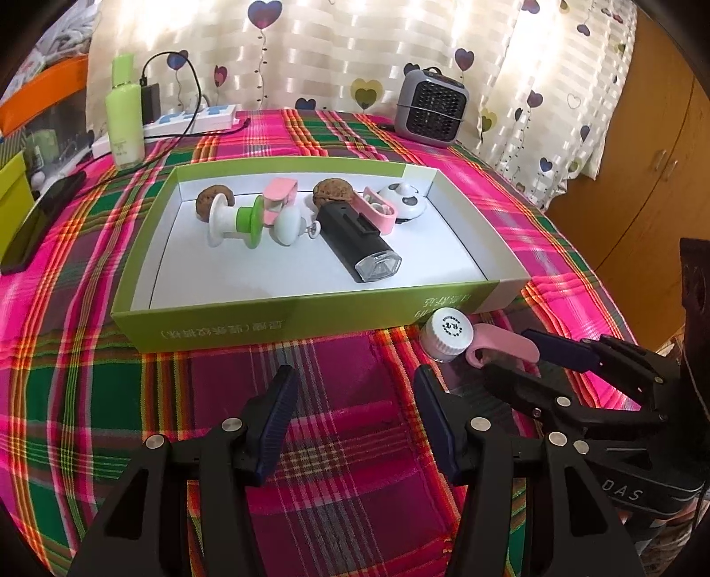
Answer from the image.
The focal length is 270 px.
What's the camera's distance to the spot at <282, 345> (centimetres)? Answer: In camera coordinates, the spot at <282, 345> has a depth of 13.4 cm.
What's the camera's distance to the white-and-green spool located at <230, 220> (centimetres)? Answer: In camera coordinates, the white-and-green spool located at <230, 220> has a depth of 15.2 cm.
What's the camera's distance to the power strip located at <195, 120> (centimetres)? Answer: In camera coordinates, the power strip located at <195, 120> has a depth of 28.3 cm.
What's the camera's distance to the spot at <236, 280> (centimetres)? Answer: In camera coordinates, the spot at <236, 280> has a depth of 15.3 cm.
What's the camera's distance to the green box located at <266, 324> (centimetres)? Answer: In camera coordinates, the green box located at <266, 324> has a depth of 11.9 cm.
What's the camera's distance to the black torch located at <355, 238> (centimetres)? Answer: In camera coordinates, the black torch located at <355, 238> has a depth of 16.6 cm.
